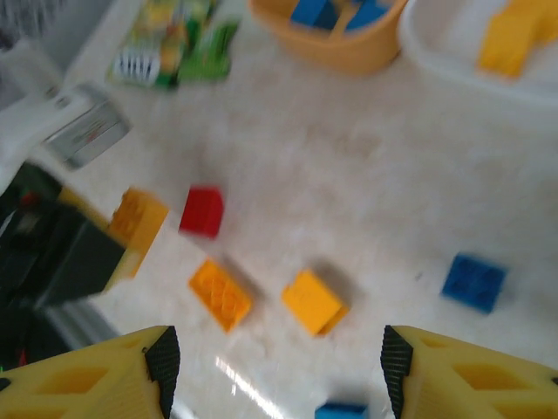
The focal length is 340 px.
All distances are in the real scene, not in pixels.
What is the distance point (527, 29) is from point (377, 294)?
0.224 meters

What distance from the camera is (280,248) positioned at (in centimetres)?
30.9

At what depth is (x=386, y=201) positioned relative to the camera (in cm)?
28.5

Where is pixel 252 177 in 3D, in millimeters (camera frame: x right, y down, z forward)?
(-27, -36, 346)

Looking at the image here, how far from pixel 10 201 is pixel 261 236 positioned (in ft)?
0.633

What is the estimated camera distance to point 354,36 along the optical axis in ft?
0.879

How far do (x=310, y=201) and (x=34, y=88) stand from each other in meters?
0.214

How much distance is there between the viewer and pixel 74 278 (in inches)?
7.96

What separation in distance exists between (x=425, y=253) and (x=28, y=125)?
265 mm

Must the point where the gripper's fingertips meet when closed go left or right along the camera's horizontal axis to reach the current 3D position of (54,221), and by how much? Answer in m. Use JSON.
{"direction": "left", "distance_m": 0.124}

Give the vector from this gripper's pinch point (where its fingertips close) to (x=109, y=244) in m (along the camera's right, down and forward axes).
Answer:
(-0.105, -0.016, 0.117)

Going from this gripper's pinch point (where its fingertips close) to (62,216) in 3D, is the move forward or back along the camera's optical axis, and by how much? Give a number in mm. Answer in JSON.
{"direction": "forward", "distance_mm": 94}

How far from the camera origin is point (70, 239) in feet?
0.637

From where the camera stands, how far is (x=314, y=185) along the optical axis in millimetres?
316

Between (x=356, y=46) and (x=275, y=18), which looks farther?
(x=275, y=18)

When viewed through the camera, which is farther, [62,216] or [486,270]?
[486,270]

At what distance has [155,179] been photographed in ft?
1.307

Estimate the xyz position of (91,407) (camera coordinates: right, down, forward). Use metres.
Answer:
(-0.030, 0.031, 0.055)

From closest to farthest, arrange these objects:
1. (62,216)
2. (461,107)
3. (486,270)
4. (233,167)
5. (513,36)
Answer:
(62,216)
(486,270)
(513,36)
(461,107)
(233,167)

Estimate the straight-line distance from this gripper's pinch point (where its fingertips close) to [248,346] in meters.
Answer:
0.216

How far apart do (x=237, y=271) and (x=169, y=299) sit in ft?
0.260

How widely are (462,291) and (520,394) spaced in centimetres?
19.1

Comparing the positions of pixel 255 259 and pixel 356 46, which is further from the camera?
pixel 255 259

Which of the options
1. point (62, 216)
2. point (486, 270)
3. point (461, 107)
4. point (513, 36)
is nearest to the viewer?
point (62, 216)

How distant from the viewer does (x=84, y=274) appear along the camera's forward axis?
20.6cm

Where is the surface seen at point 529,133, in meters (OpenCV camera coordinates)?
(0.190, -0.060, 0.258)

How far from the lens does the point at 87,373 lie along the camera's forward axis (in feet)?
0.228
